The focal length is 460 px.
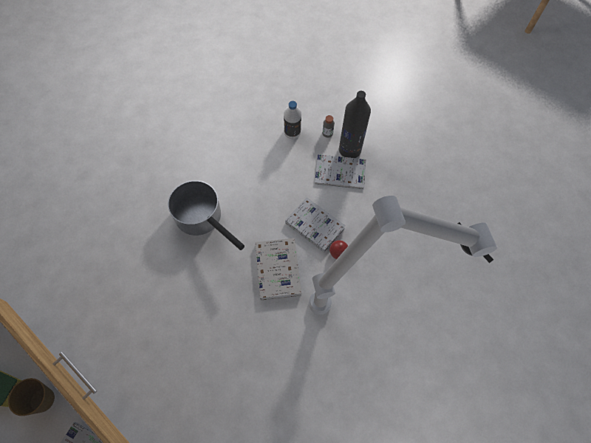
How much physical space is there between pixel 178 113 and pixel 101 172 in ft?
1.246

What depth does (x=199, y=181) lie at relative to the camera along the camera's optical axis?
63.44 inches

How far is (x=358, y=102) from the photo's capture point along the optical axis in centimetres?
152.9

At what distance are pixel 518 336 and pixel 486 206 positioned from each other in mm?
471

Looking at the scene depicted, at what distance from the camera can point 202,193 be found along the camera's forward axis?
5.519 ft

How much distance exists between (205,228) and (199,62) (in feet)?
2.669

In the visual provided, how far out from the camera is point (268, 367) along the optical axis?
1.427 metres

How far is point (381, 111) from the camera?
1.875 meters

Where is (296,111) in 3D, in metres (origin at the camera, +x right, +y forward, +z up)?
(0.004, 1.695, 0.402)

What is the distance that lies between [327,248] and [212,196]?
454 millimetres

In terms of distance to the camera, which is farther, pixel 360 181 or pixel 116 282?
pixel 360 181

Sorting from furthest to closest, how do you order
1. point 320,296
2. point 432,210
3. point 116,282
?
point 432,210, point 116,282, point 320,296

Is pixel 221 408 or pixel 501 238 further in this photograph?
pixel 501 238

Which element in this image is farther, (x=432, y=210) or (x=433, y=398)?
(x=432, y=210)

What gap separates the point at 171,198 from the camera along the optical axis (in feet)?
5.219

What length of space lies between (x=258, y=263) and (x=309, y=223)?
9.09 inches

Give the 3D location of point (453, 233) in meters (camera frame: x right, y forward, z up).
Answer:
(0.346, 1.012, -0.027)

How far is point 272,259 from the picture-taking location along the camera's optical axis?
155.7cm

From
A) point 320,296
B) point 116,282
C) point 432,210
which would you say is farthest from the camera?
point 432,210

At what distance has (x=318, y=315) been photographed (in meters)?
1.500

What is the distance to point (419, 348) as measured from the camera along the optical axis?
1.458 metres

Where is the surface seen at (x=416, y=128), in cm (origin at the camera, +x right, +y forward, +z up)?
(48.0, 184.1, 37.2)

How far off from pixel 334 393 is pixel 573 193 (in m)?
1.151
